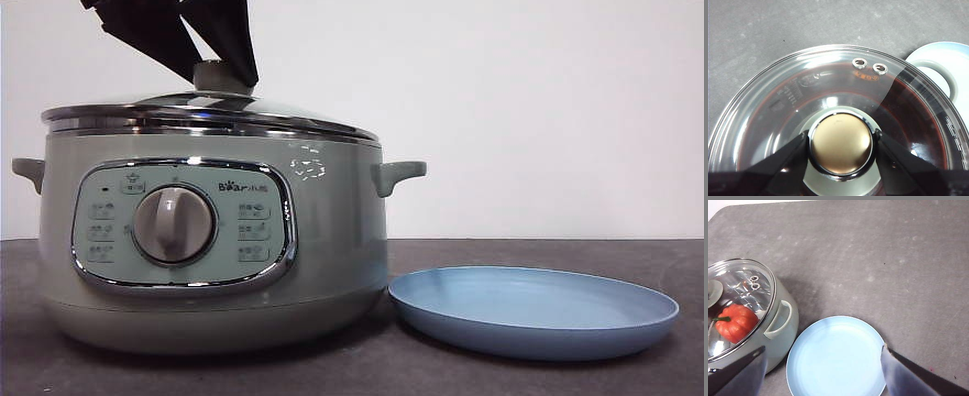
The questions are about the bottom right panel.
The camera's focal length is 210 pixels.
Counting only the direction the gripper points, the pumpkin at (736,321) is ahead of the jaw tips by 26 cm.
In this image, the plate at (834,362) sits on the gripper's right.
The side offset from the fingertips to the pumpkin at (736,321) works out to 17 cm to the left.
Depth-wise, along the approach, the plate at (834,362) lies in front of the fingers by 24 cm.
